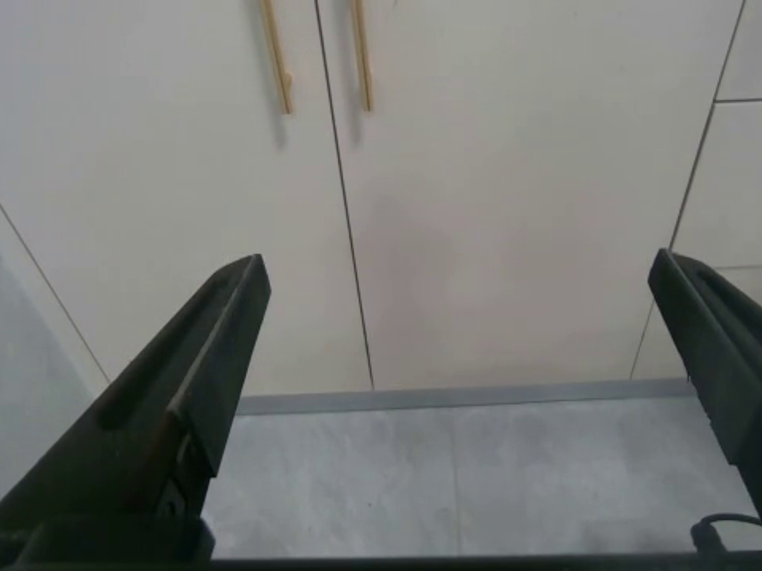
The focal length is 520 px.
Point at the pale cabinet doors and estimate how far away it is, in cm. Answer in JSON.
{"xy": [521, 191], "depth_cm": 61.9}
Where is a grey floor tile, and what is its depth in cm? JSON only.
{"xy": [473, 476], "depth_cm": 83.1}
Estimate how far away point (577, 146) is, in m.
0.587
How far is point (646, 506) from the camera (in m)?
0.779
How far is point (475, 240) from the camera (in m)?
0.660
